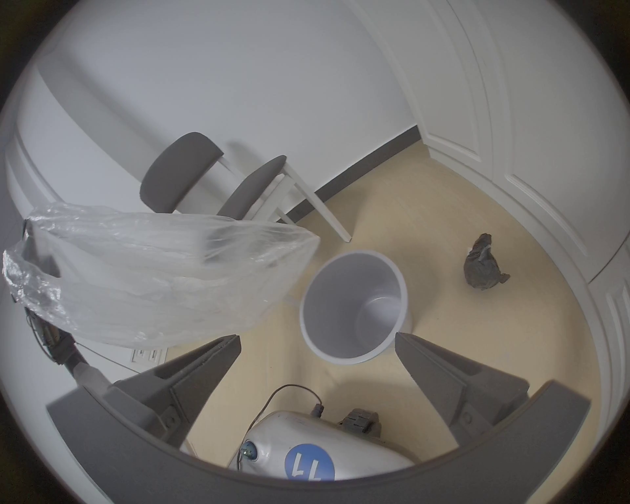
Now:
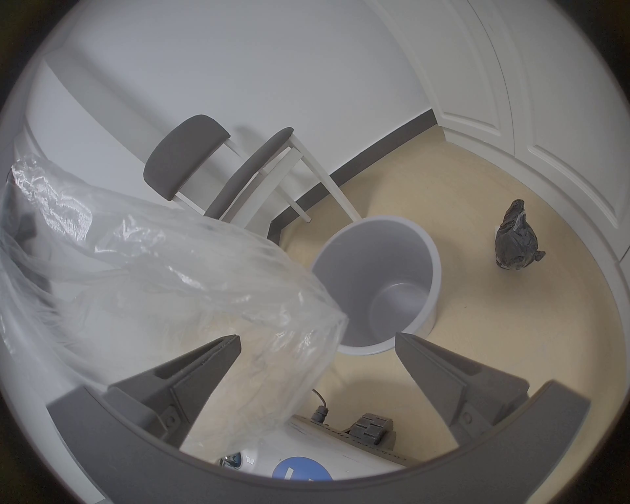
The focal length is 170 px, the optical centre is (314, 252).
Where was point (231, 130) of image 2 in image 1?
[224, 147]
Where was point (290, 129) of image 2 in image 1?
[284, 157]
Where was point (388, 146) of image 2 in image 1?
[374, 161]
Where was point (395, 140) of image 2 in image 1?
[382, 155]
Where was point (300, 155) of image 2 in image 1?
[293, 182]
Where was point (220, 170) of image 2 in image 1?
[216, 187]
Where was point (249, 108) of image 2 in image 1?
[242, 124]
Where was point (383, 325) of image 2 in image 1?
[367, 334]
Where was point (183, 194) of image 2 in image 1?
[180, 212]
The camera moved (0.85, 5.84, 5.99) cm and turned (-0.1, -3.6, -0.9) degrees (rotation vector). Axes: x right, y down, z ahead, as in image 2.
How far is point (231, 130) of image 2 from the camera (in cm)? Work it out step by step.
In image 1: (224, 147)
Lens distortion: too large to triangulate
Depth by eye ~ 68.5 cm
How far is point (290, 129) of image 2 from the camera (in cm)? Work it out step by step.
In image 1: (284, 157)
Lens distortion: too large to triangulate
Depth by eye ~ 40.6 cm
